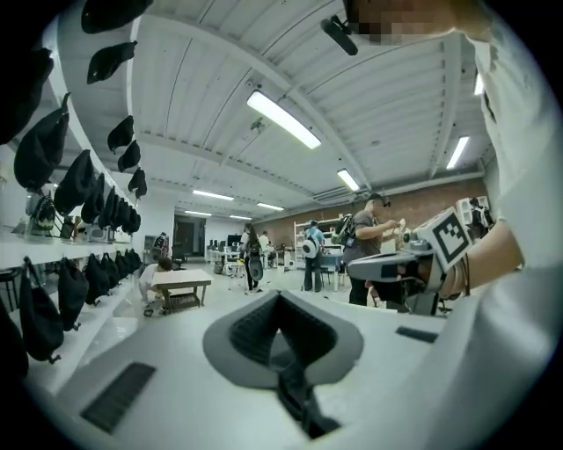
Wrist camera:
> How distant is the low table at column 179, row 282 from point column 201, row 243? Reply in plain English. (Use None if it's out of view.)
Just about 4.40m.
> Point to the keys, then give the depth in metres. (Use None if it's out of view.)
None
